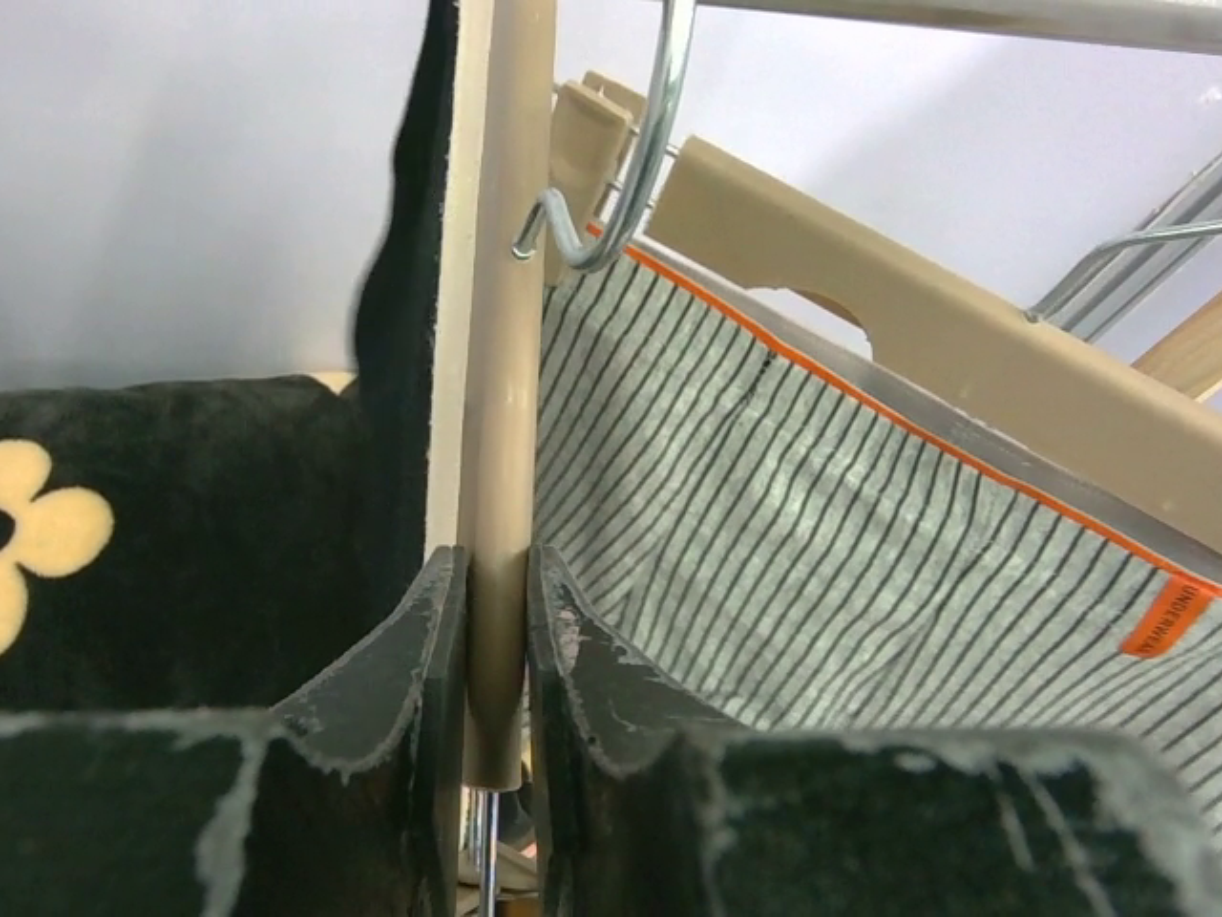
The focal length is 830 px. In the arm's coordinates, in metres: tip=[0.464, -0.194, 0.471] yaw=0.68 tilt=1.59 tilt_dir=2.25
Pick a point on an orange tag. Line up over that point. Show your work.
Orange tag: pixel (1184, 600)
Spot straight below the gripper: (498, 564)
Error right in the image ≈ 0.197 m
Error up in the image ≈ 0.031 m (measured in the arm's xy plane; from this camera angle, the point appears below the landing spot)
Image right, in the arm's axes = (cos(yaw), sin(yaw)) = (cos(0.68), sin(0.68)) = (0.778, 0.629)
Image up, in the arm's axes = (-sin(yaw), cos(yaw)) = (-0.629, 0.778)
Move = error right × image right + error up × image up = 0.197 × (0.778, 0.629) + 0.031 × (-0.629, 0.778) = (0.134, 0.148) m
Target = tip + move = (0.464, -0.194) + (0.134, 0.148) = (0.598, -0.046) m
Length of the move = √(0.134² + 0.148²) = 0.200 m
Lined up already (within 0.02 m)? 0.200 ≥ 0.02, so no
